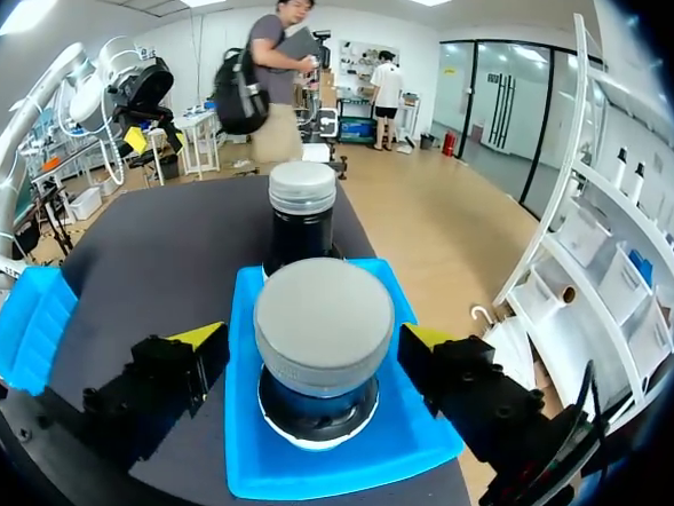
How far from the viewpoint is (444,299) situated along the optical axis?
1.338 meters

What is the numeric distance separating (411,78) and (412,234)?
3.558 metres

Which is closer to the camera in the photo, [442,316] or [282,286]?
[282,286]

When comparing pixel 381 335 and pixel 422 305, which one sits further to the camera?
pixel 422 305

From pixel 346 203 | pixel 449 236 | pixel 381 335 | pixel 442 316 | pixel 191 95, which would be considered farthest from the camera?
pixel 191 95

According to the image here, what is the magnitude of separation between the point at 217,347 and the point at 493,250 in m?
2.141

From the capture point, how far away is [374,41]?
2931mm

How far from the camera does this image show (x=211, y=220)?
1.441 feet

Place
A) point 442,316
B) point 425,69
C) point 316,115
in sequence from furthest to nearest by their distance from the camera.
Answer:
point 425,69
point 316,115
point 442,316

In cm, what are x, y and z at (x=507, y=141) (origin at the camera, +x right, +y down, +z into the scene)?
(247.3, -155.0, 255.4)

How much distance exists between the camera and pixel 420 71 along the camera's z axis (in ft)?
11.043

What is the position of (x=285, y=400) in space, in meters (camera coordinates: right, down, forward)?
(-0.021, 0.063, 0.088)

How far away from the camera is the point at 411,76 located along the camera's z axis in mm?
3427

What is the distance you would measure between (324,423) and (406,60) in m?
4.893

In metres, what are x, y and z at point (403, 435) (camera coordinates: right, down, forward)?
(0.069, 0.184, 0.186)

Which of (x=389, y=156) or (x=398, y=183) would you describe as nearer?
(x=398, y=183)

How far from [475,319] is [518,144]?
2766 millimetres

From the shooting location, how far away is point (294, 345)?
6.6 cm

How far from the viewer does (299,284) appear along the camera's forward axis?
8.0 centimetres

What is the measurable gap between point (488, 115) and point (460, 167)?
3.365 ft

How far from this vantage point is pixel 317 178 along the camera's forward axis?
0.438 feet

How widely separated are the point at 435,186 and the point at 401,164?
0.664 meters

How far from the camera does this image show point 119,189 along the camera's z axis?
2057mm
